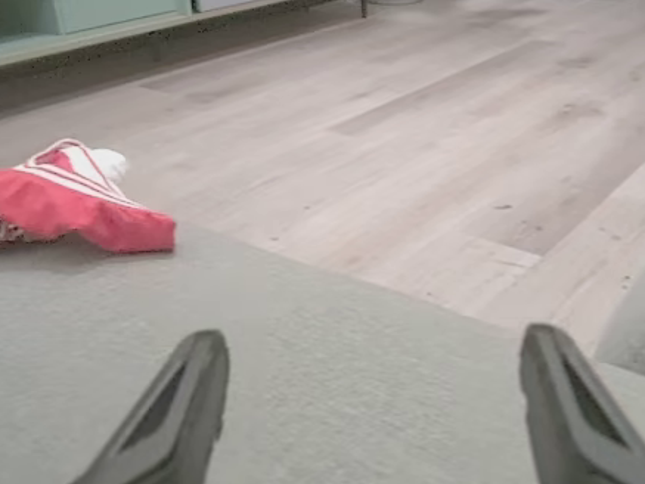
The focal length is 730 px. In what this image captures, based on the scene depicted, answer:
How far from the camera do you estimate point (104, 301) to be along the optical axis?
43.3cm

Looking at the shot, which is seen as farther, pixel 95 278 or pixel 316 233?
pixel 316 233

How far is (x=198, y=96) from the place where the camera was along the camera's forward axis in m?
2.119

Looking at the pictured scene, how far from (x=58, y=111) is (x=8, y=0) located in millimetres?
367

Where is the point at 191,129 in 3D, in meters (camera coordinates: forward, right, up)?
(1.884, -0.329, 0.283)

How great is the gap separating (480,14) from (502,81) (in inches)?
40.18

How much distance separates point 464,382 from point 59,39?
1.973m

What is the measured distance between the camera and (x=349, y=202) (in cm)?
144.8

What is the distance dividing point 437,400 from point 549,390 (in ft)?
0.810

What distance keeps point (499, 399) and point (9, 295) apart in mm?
298

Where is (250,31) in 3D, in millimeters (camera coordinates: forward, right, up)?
(2892, -275, 810)

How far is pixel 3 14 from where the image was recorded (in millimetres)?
2159

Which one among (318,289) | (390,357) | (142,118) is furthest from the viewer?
(142,118)

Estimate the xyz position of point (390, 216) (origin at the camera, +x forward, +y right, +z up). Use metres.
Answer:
(1.390, 0.131, 0.048)

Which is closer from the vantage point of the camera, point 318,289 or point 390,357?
point 390,357

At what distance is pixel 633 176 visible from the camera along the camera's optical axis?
1.513 meters

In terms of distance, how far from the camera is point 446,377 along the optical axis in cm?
34.9

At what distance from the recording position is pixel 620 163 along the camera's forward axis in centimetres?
157.7

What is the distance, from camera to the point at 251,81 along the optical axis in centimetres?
224.5

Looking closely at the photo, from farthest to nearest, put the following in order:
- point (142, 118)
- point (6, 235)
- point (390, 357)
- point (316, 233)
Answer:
point (142, 118) → point (316, 233) → point (6, 235) → point (390, 357)

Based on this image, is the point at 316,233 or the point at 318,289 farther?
the point at 316,233

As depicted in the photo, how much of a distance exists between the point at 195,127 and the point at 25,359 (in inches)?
61.14

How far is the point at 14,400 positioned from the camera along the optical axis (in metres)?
0.347
